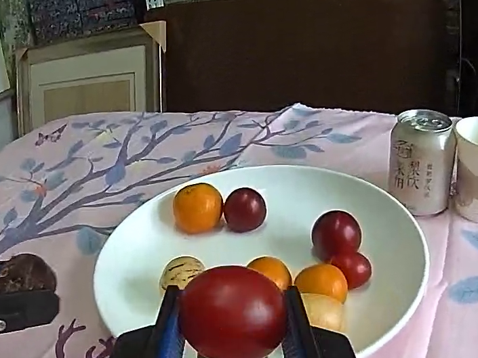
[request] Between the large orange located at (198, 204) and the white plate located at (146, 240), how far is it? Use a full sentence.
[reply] Measured point to point, the white plate located at (146, 240) and the large orange located at (198, 204) are 59 millimeters apart.
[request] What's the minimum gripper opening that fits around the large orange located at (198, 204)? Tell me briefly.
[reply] The large orange located at (198, 204) measures 45 millimeters across.
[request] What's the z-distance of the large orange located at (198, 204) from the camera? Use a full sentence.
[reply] The large orange located at (198, 204) has a depth from the camera of 369 millimeters.
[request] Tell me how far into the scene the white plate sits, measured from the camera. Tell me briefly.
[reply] The depth at the white plate is 372 millimeters.
